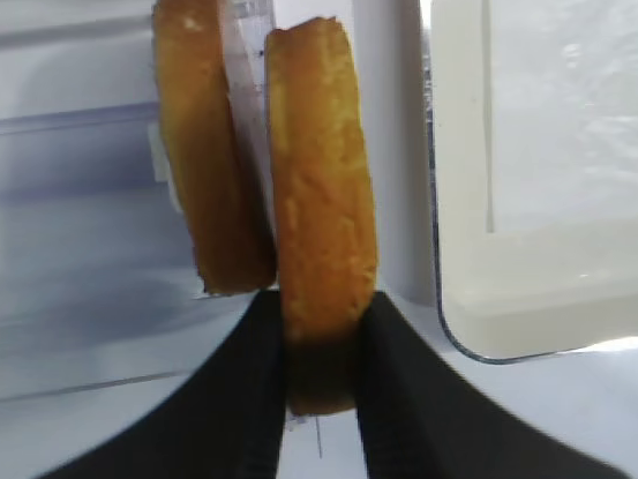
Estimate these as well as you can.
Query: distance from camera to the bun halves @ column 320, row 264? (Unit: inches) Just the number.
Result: 4.0
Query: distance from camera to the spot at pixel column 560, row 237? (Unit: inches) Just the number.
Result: 10.1
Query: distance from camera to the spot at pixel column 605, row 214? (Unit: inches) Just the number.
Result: 10.1
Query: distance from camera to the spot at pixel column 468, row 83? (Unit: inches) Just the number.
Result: 9.2
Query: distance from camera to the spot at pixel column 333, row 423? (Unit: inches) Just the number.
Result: 10.9
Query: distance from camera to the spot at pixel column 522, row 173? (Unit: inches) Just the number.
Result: 9.7
